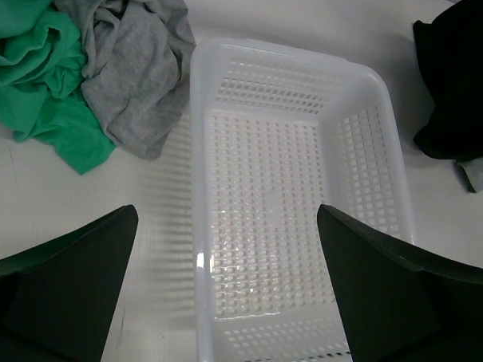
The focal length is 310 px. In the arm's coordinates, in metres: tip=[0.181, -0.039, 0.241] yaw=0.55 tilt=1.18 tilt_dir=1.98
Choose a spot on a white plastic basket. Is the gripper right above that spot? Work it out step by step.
White plastic basket: pixel (199, 139)
Going straight down, the gripper lands at: (164, 242)
Error right in the image ≈ 0.015 m
Error up in the image ≈ 0.092 m
Image right, in the arm's axes = (cos(yaw), sin(yaw)) = (cos(0.55), sin(0.55)) = (0.853, 0.523)
Image up, in the arm's axes = (-sin(yaw), cos(yaw)) = (-0.523, 0.853)
Move = error right × image right + error up × image up = 0.015 × (0.853, 0.523) + 0.092 × (-0.523, 0.853) = (-0.035, 0.086) m
Goal = tip + move = (0.181, -0.039) + (-0.035, 0.086) = (0.146, 0.047) m
Length of the move = √((-0.035)² + 0.086²) = 0.093 m
Lined up (within 0.02 m)? 0.093 ≥ 0.02, so no
